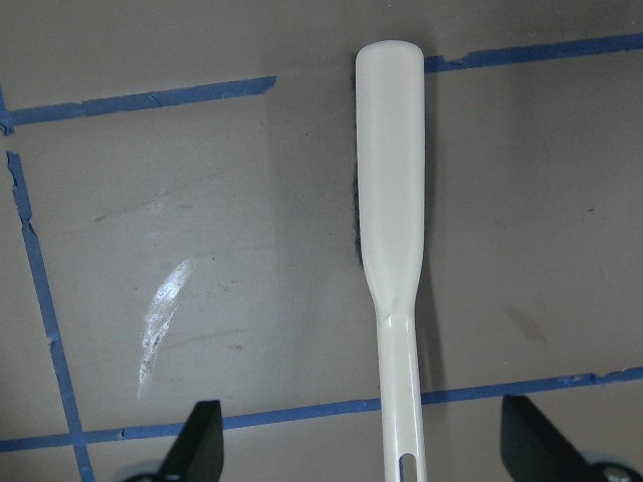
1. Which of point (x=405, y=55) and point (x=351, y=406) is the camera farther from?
point (x=351, y=406)
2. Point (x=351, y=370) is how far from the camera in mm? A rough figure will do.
350
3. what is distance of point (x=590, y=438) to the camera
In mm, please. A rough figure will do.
364
